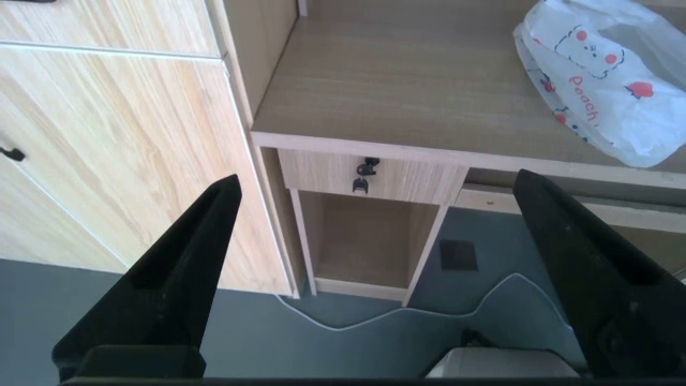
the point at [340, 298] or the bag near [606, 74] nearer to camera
the bag near [606, 74]
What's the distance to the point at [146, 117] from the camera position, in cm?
49.2 cm
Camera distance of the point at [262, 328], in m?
1.105 m
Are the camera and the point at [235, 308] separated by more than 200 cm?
no
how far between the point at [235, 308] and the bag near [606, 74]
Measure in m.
1.125 m
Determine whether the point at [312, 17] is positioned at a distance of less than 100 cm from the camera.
yes
